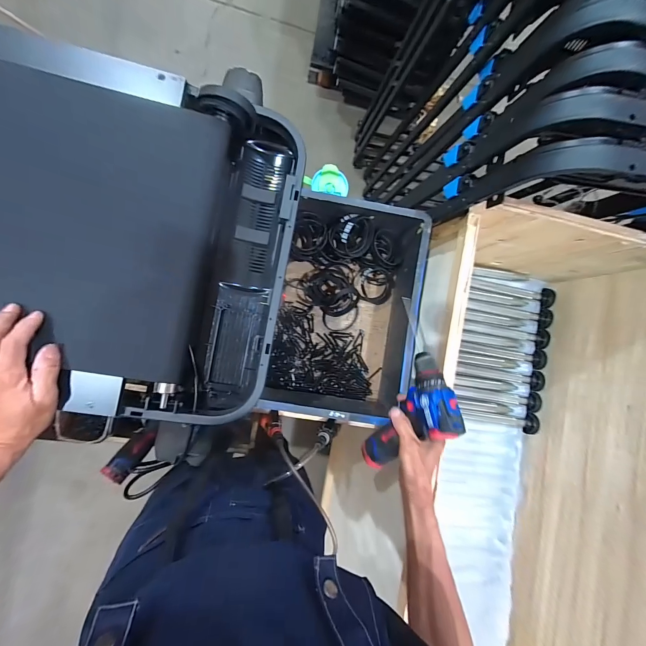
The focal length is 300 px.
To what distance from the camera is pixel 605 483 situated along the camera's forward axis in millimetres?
820

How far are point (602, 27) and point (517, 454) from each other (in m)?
1.081

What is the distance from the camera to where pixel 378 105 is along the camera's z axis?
1095mm

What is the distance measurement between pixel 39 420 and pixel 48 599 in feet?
4.438

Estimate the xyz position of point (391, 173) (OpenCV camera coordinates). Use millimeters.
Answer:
(258, -562, 1138)

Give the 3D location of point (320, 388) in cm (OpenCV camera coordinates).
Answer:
(-0.6, 16.9, 78.0)

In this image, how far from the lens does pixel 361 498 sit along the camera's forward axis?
88.9 centimetres

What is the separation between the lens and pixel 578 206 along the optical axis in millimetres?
749

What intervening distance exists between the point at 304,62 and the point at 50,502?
2.167 meters

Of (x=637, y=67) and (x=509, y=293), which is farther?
(x=509, y=293)

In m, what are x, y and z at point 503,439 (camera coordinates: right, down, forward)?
(0.605, 0.392, 1.014)

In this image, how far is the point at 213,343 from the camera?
48.3 cm

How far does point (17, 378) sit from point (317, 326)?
0.571 m

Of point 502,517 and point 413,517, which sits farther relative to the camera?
point 502,517

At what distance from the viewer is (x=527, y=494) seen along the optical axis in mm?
1019

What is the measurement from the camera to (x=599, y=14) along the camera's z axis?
0.418 meters

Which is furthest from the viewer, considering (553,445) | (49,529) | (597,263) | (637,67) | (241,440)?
(49,529)

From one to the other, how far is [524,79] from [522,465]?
1094 millimetres

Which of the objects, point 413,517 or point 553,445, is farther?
point 553,445

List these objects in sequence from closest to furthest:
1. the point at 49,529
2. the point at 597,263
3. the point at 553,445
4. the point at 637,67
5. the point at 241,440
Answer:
the point at 637,67 → the point at 241,440 → the point at 597,263 → the point at 553,445 → the point at 49,529

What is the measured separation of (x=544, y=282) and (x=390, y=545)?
0.969 m

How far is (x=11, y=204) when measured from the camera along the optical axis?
3.773 feet

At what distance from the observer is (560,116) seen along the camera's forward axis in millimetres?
417
